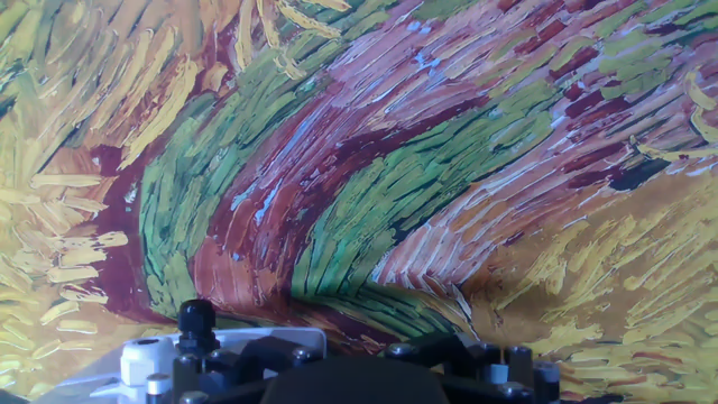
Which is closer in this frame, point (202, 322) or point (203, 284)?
point (202, 322)

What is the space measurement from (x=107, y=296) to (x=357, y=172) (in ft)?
0.757

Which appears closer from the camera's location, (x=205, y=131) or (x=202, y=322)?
(x=202, y=322)

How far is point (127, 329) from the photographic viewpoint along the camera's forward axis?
42.0 cm

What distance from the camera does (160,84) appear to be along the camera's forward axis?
1.388 ft

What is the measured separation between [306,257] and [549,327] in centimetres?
21.0

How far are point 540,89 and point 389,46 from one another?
13.1 cm

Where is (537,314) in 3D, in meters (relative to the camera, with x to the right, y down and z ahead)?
(0.146, 0.098, 0.423)

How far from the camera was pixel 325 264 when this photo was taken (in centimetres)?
42.1

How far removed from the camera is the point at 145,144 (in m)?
0.422

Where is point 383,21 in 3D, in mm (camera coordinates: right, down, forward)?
(17, -148, 426)

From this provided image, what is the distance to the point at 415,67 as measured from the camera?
42.6 cm

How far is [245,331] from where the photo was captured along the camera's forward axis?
410 mm

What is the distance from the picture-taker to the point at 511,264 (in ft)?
1.390

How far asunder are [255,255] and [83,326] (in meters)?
0.152

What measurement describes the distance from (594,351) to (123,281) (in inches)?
15.51

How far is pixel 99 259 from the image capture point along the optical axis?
42.0cm

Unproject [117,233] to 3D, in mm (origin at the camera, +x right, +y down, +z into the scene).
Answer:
(-203, 30, 421)

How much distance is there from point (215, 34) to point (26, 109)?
6.56 inches

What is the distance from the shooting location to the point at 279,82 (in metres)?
0.425
